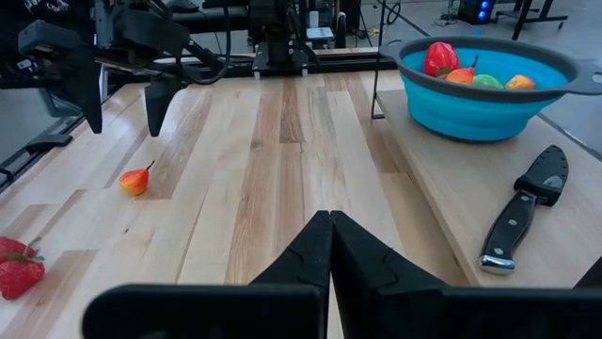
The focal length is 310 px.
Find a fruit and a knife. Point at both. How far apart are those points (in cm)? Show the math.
Fruit: pixel (134, 178), depth ≈ 37.6 cm
Knife: pixel (540, 184), depth ≈ 28.1 cm
Offset across the image ≈ 42.7 cm
Depth offset = 37.6 − 28.1 = 9.5 cm
Total distance = √(offset across the image² + depth offset²) = √(42.7² + 9.5²) = 43.7 cm
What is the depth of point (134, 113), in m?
0.57
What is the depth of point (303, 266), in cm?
6.6
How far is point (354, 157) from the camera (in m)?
0.43
